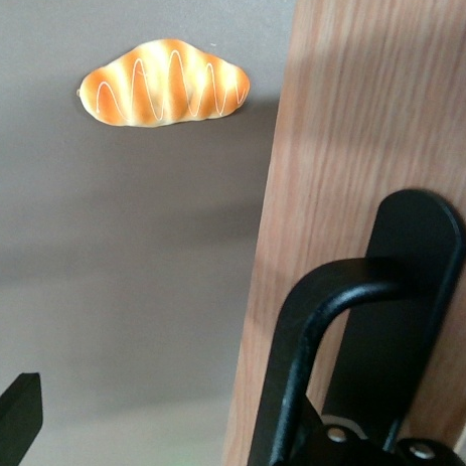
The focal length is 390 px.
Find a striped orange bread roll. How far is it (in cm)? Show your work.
Pixel: (164, 83)
Opposite edges: (79, 94), (242, 71)
Apparent size = √((242 - 79)² + (94 - 71)²) = 165 px
Real size ≈ 13.0 cm
Distance = focal length × real size / apparent size = 390 × 13.0 / 165 = 30.7 cm
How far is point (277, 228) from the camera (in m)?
0.178
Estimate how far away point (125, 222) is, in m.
0.362
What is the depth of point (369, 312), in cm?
12.4
